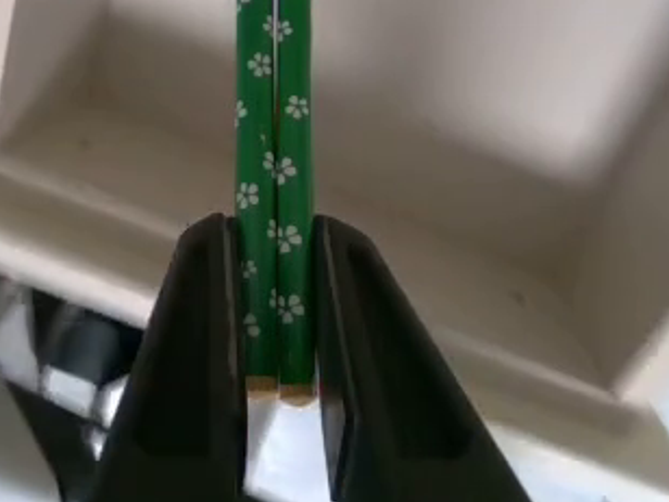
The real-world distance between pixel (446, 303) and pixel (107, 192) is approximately 18.4 cm.
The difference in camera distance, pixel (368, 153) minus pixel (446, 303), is 7.1 cm.
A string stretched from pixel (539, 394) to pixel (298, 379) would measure 25.6 cm.
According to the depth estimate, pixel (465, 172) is 46.0 cm from the camera.
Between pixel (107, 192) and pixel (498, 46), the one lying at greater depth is pixel (498, 46).
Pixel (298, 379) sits 11.8 cm from the camera.
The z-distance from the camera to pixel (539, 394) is 34.9 cm.
